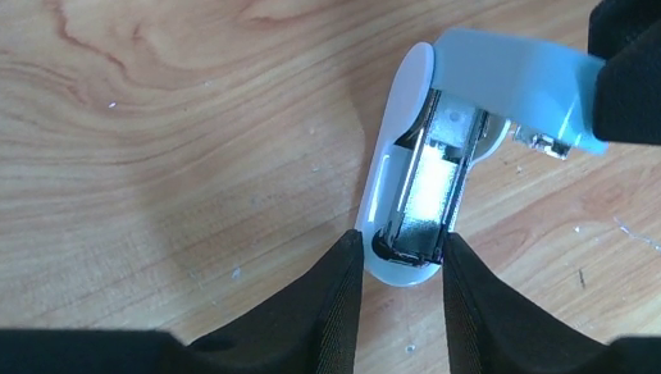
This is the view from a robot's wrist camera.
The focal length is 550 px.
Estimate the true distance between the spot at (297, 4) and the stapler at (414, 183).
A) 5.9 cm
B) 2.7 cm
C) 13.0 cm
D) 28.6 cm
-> A)
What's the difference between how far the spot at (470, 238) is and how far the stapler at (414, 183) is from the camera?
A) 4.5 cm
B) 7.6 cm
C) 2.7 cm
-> C)
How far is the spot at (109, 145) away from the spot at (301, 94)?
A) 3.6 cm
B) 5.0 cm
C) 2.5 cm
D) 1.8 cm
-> B)
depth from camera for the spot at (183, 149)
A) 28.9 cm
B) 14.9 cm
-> B)
